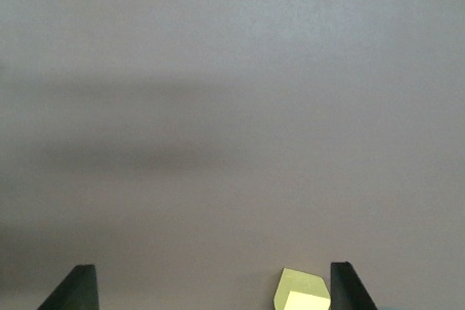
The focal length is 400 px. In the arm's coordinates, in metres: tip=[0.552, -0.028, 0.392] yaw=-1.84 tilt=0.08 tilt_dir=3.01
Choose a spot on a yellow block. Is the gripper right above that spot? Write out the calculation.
Yellow block: pixel (301, 295)
Where the gripper would land: (226, 111)
Error right in the image ≈ 0.099 m
Error up in the image ≈ -0.255 m
Image right, in the arm's axes = (cos(yaw), sin(yaw)) = (cos(-1.84), sin(-1.84)) = (-0.266, -0.964)
Image up, in the arm's axes = (-sin(yaw), cos(yaw)) = (0.964, -0.266)
Move = error right * image right + error up * image up = 0.099 * (-0.266, -0.964) + (-0.255) * (0.964, -0.266) = (-0.272, -0.028) m
New position = tip + move = (0.552, -0.028) + (-0.272, -0.028) = (0.280, -0.056) m
Distance to move = sqrt((-0.272)^2 + (-0.028)^2) = 0.273 m
Lined up (within 0.02 m)? 0.273 >= 0.02, so no
